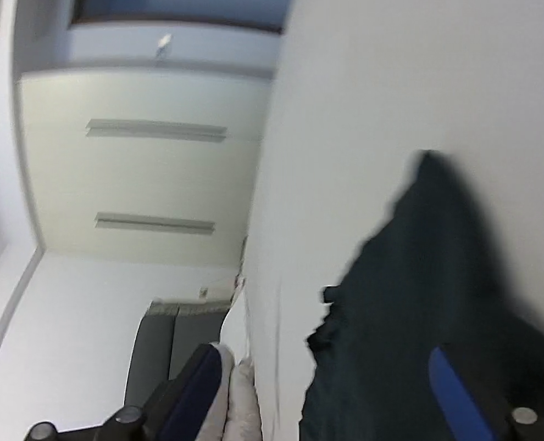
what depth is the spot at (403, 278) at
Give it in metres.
About 0.203 metres from the camera.
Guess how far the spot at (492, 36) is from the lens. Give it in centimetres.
Approximately 14.2 centimetres.
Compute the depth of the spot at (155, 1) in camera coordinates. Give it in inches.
Roughly 106.3 inches.
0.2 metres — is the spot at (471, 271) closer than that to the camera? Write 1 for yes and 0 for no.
1
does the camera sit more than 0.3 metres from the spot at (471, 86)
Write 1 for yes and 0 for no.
0
